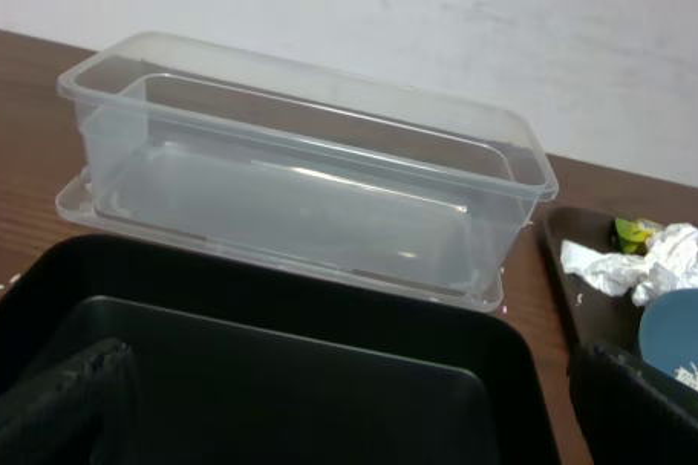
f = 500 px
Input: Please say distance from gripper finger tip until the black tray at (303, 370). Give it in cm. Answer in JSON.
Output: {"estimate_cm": 19.9}
